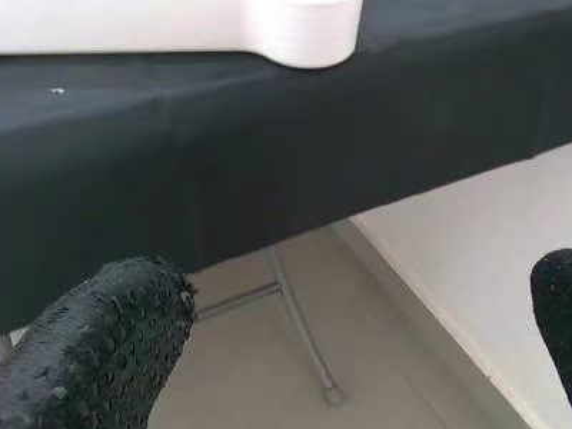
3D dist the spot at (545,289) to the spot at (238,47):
255 mm
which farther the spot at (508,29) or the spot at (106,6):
the spot at (508,29)
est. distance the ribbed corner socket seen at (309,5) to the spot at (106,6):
101 mm
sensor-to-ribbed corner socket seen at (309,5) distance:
297 mm
